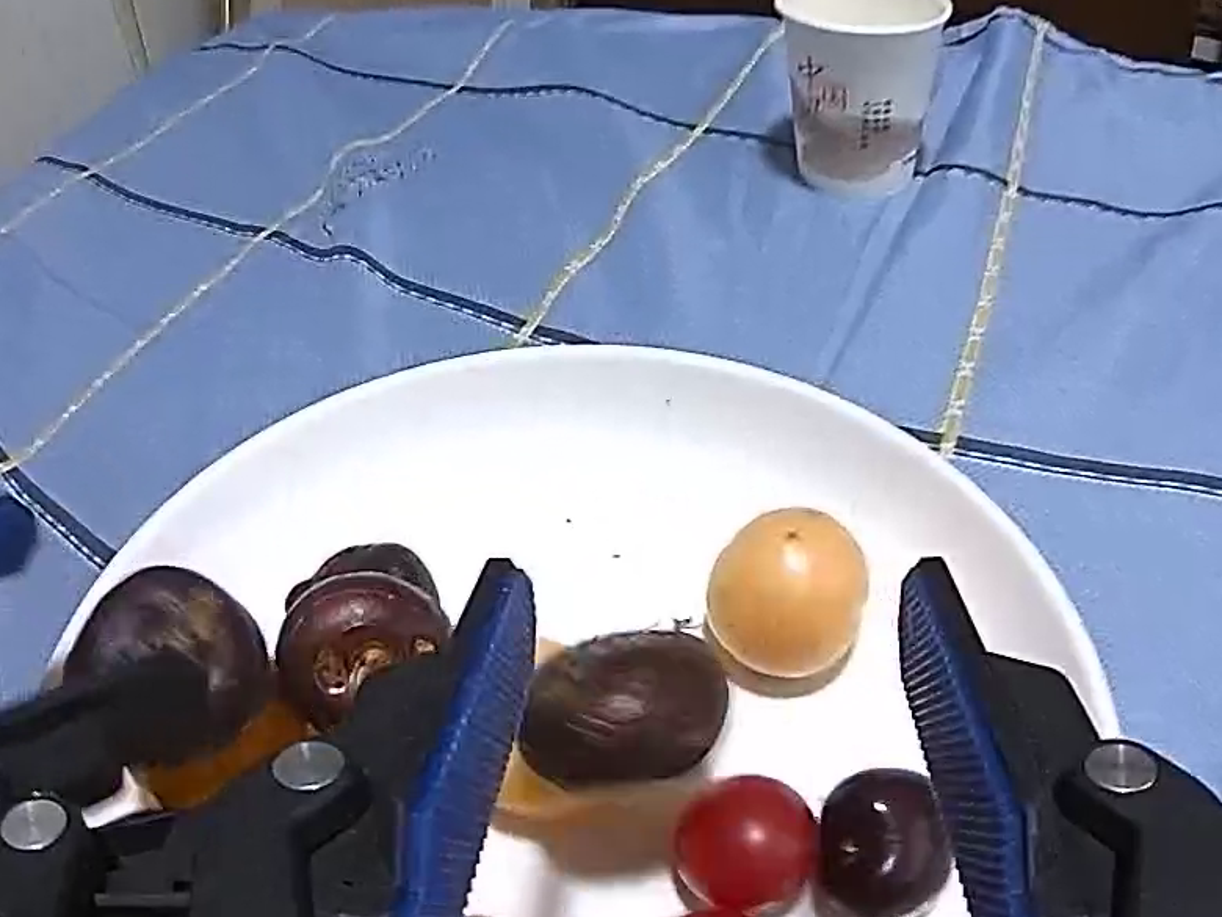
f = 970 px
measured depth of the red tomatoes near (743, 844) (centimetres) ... 17
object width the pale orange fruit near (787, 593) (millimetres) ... 37
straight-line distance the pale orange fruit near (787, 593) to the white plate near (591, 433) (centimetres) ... 9
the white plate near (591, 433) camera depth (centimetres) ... 28
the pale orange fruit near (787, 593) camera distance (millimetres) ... 214
